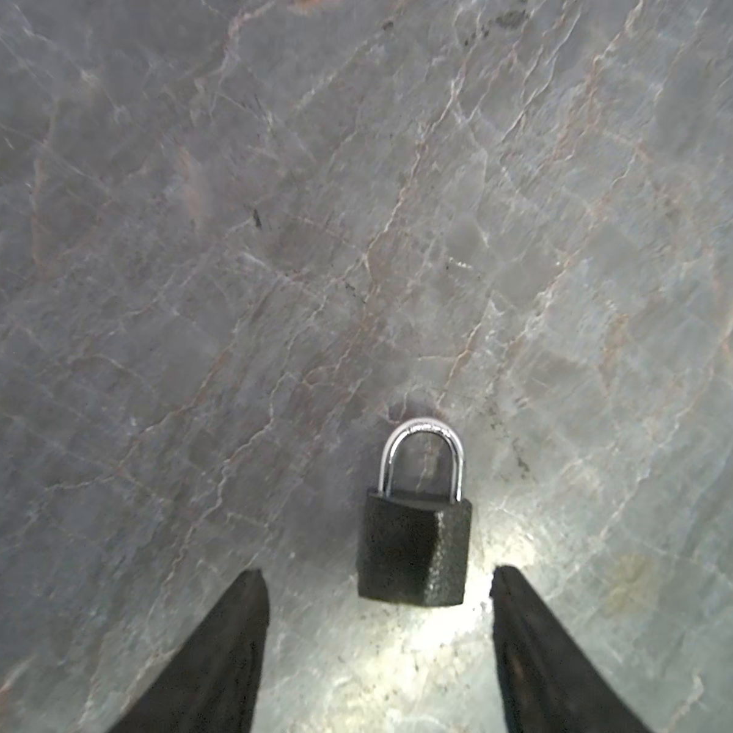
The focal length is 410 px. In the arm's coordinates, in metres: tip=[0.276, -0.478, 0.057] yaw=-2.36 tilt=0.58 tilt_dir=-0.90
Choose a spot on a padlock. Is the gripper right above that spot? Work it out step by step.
Padlock: at (415, 545)
Where the gripper would land: (362, 559)
Offset right in the image ≈ 0.015 m
Offset up in the image ≈ 0.004 m
Image right, in the arm's axes = (cos(yaw), sin(yaw)) = (cos(-2.36), sin(-2.36)) = (-0.710, -0.704)
Image up, in the arm's axes = (-sin(yaw), cos(yaw)) = (0.704, -0.710)
Move = offset right × image right + offset up × image up = 0.015 × (-0.710, -0.704) + 0.004 × (0.704, -0.710) = (-0.008, -0.013) m
Target = tip + move = (0.276, -0.478) + (-0.008, -0.013) = (0.268, -0.491) m
Distance to move = √((-0.008)² + (-0.013)²) = 0.015 m
Lined up (within 0.02 m)? 0.015 < 0.02, so yes
